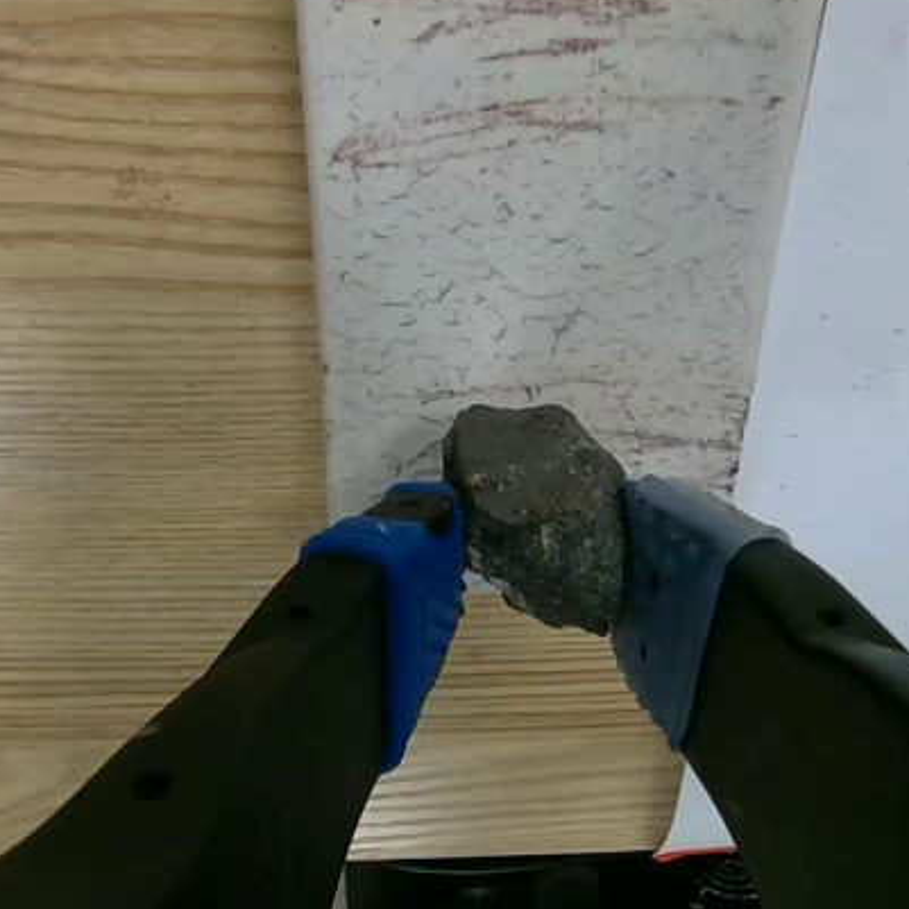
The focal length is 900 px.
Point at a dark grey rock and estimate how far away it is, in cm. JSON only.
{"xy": [540, 488], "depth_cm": 12.1}
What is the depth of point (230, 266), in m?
0.12
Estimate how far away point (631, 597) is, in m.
0.13
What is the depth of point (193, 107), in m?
0.11
